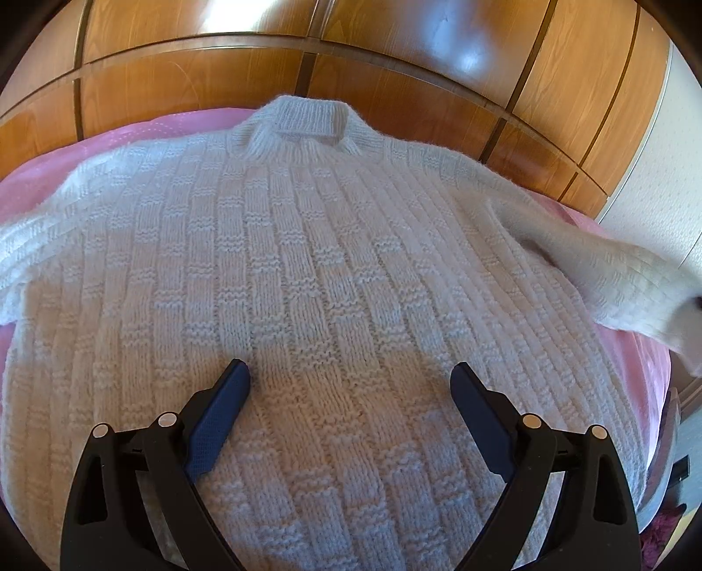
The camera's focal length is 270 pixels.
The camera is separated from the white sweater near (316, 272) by 14.5 centimetres.
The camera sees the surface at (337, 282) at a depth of 14.4 centimetres.
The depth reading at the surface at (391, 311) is 14.0 centimetres.
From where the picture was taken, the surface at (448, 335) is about 13.7 centimetres away.
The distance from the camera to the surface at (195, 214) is 15.0 centimetres.
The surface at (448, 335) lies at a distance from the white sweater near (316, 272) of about 7.9 centimetres.
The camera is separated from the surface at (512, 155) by 56.2 centimetres.
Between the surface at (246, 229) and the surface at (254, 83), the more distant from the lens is the surface at (254, 83).
